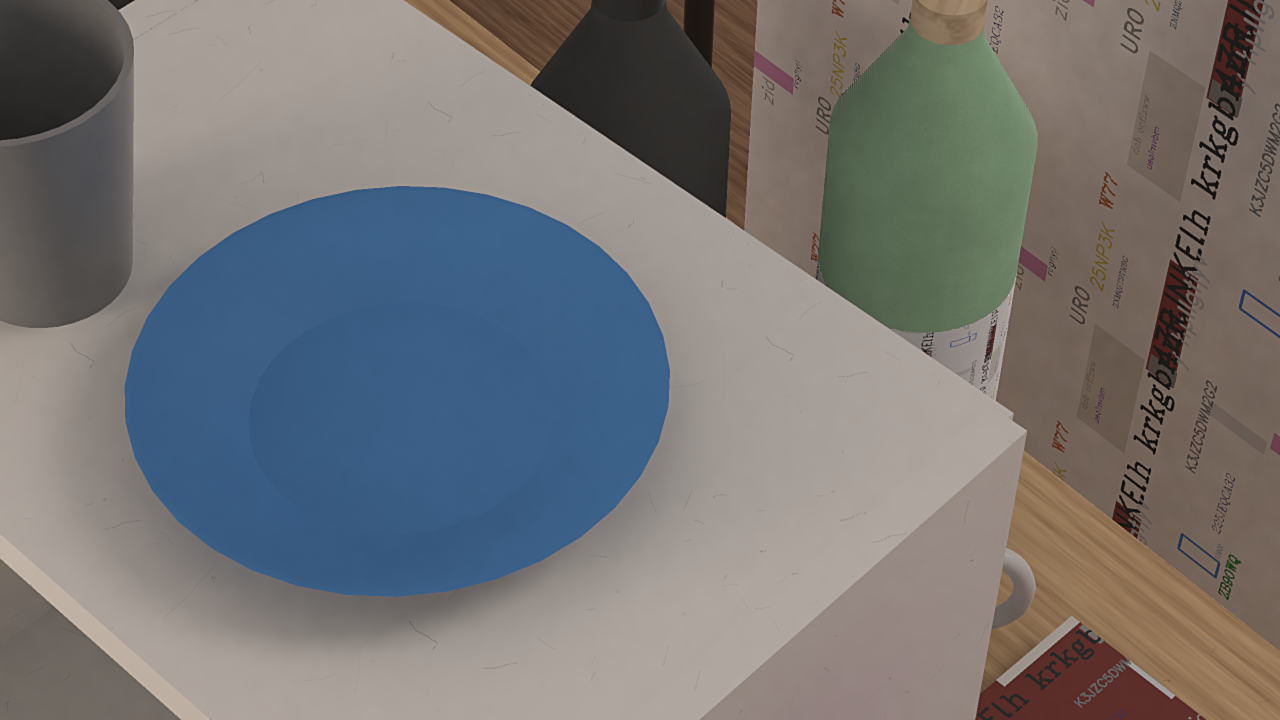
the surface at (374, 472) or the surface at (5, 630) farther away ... the surface at (5, 630)
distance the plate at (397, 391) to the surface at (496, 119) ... 14.6 cm
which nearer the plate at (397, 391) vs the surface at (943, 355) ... the plate at (397, 391)
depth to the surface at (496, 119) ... 108.5 cm
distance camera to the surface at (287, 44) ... 111.1 cm
